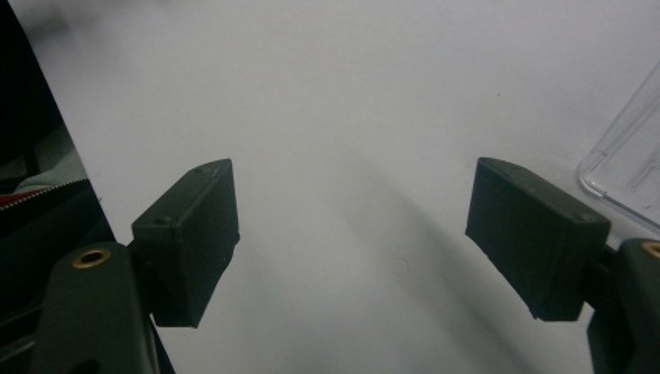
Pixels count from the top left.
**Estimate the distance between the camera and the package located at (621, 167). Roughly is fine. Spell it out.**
five inches

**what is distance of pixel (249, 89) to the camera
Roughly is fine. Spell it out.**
eight inches

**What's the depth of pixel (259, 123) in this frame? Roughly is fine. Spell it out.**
seven inches

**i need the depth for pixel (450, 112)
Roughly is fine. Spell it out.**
six inches

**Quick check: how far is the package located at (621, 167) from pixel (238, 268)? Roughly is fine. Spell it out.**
six inches

